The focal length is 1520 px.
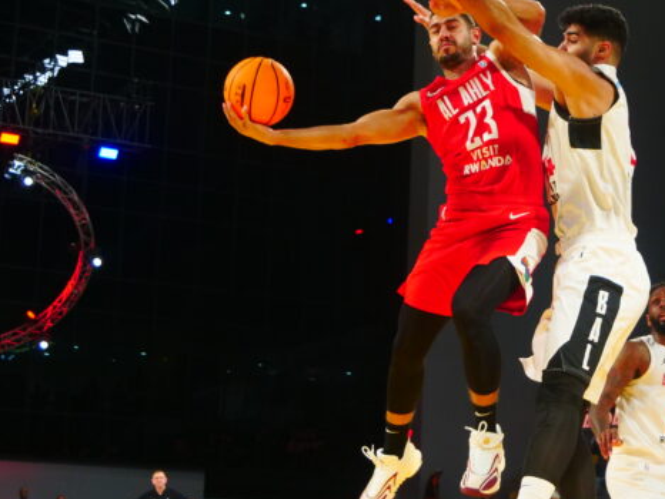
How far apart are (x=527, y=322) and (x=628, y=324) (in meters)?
21.0

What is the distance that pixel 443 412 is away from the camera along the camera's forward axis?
25.7 metres

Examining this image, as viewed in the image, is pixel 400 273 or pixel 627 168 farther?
pixel 400 273

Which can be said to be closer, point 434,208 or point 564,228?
point 564,228

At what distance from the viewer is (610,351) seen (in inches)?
222

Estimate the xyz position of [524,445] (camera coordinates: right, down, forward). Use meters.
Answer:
(3.31, 3.37, 26.20)

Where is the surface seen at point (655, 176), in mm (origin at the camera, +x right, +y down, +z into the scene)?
(5970, -1348, 27686)

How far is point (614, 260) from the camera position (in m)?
5.60

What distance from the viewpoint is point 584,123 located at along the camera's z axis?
18.1 ft

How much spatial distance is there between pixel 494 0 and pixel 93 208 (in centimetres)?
2062

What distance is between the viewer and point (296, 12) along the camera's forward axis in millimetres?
26972

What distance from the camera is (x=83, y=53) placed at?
25.0 m

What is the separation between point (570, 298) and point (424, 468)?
67.7 ft

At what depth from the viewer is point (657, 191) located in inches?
1090

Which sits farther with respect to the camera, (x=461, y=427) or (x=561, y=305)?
(x=461, y=427)

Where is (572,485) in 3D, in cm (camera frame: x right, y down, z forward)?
(95, 93, 602)

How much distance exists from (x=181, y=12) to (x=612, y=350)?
21311 millimetres

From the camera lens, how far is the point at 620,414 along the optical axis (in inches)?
305

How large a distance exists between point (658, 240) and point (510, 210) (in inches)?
873

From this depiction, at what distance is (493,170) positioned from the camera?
6.06 meters

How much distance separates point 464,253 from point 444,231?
5.8 inches
